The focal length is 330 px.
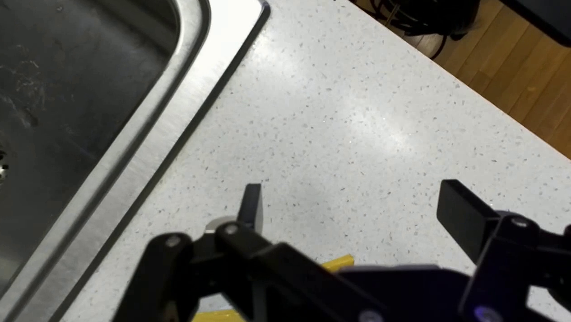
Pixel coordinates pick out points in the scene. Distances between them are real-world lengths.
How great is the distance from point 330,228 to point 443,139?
12.8 cm

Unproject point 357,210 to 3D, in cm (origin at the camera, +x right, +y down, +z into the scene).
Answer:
(6.3, 4.4, 28.8)

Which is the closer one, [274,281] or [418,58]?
[274,281]

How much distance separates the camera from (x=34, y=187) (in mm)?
387

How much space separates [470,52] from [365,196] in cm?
97.8

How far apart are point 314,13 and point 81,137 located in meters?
0.298

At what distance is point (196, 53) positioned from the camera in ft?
0.904

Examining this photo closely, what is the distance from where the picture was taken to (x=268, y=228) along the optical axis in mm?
284

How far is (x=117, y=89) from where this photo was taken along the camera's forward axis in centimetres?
38.6

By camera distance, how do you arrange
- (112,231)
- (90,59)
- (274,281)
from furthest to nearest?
1. (90,59)
2. (112,231)
3. (274,281)

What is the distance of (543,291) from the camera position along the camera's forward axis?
300 millimetres

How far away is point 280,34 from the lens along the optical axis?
0.289m

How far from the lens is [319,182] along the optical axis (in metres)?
0.287

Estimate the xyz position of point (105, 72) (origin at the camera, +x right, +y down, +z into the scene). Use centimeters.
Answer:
(-20.9, -10.3, 38.6)

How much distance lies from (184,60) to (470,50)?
3.424 feet

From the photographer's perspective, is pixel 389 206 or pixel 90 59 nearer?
pixel 389 206

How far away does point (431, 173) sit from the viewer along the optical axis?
292 millimetres

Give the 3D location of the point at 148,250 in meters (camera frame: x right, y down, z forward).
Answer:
(-0.043, 0.028, 0.104)

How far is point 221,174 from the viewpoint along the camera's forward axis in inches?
11.14

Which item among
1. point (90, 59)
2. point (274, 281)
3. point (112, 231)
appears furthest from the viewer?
point (90, 59)

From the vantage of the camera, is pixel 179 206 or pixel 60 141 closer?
pixel 179 206

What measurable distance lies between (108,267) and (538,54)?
129.5 cm

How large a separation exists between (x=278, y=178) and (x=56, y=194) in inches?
11.03
